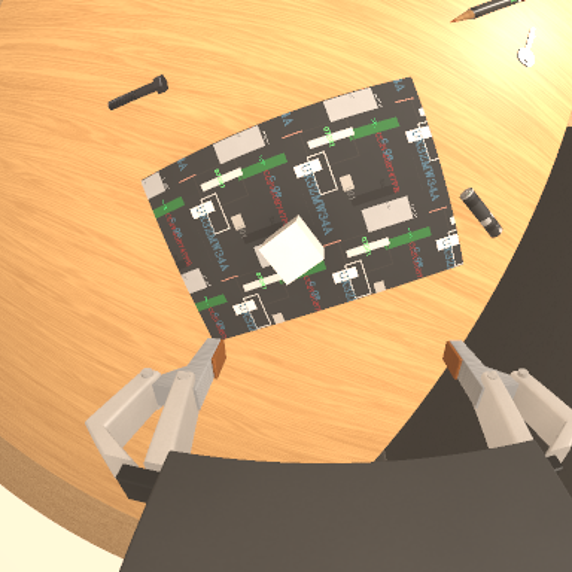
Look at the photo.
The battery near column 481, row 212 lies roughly 20.1 cm from the fingertips.
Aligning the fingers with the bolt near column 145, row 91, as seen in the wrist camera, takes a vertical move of 15.4 cm up.
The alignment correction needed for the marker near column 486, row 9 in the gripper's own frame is 14.4 cm to the right and 24.1 cm up.
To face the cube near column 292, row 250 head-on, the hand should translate 2.5 cm to the left and 1.9 cm up.
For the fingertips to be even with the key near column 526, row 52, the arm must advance 14.9 cm.
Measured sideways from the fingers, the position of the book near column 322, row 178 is 0.4 cm to the left.
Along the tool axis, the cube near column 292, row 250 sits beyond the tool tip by 9.9 cm.
